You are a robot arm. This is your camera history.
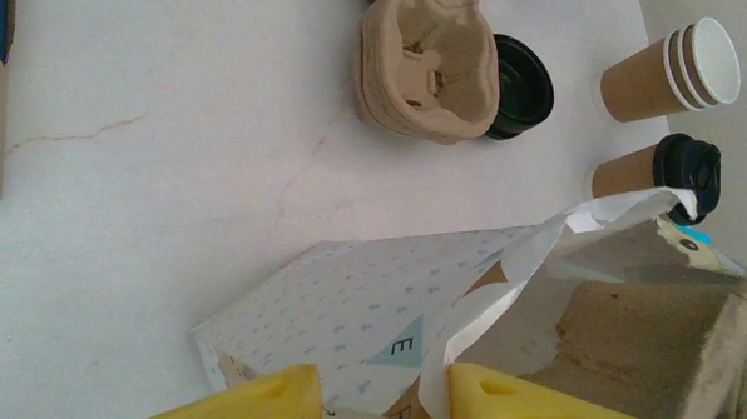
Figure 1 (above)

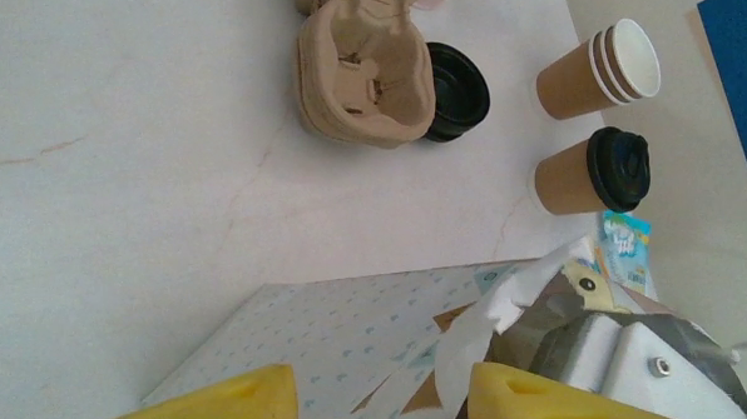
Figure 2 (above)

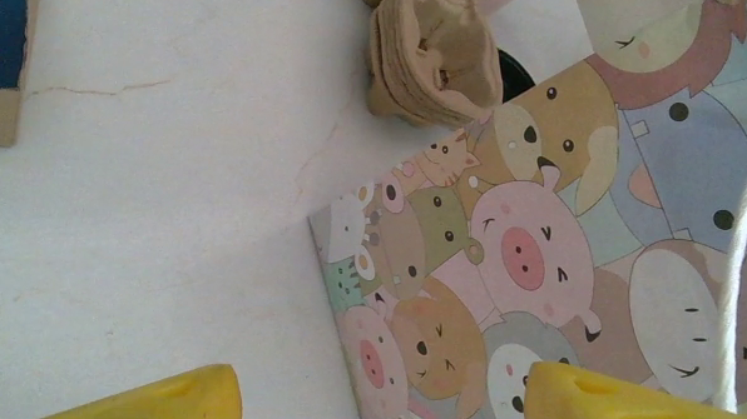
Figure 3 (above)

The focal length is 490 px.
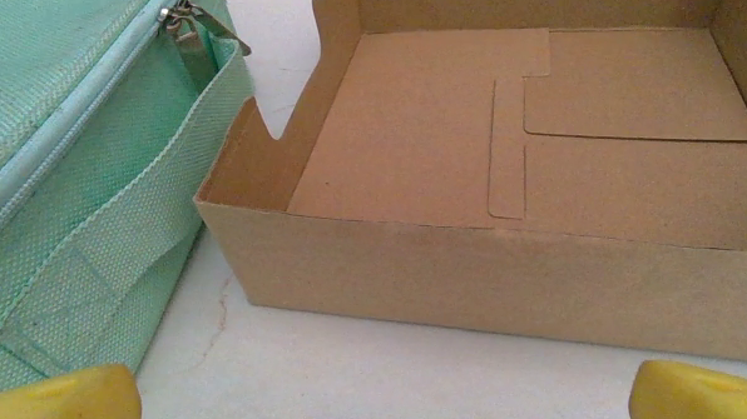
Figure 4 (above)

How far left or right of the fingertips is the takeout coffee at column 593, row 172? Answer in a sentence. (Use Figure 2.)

The lateral shift required before the jaws line up with the takeout coffee at column 593, row 172 is 20.9 cm to the right.

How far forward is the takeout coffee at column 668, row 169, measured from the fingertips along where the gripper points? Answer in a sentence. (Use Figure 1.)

Projected onto the approach axis, the distance from the fingertips to the takeout coffee at column 668, row 169 comes to 34.8 cm.

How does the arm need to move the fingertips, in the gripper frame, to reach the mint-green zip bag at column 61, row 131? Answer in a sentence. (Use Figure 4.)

The arm brings its fingertips to the mint-green zip bag at column 61, row 131 by translating the gripper 8.9 cm to the left, 3.2 cm up and 6.2 cm forward.

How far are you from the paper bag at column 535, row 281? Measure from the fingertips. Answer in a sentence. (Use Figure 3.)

The paper bag at column 535, row 281 is located 12.4 cm from the end effector's fingertips.

